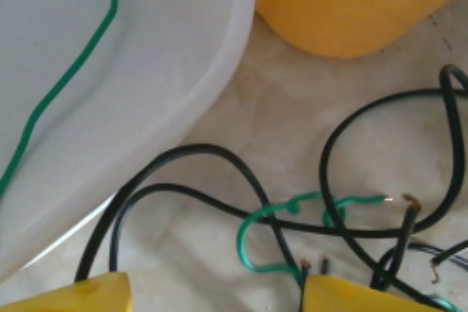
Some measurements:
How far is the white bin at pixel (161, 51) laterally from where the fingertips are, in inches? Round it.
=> 1 inch left to line up with the white bin at pixel (161, 51).
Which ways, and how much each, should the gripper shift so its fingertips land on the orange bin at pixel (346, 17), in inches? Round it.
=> 2 inches right, 3 inches up and 2 inches forward, relative to the hand.
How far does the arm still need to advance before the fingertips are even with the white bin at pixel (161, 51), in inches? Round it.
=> Close to 3 inches.
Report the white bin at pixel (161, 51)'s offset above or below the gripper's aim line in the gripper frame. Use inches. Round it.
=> That's 2 inches up, gripper frame.
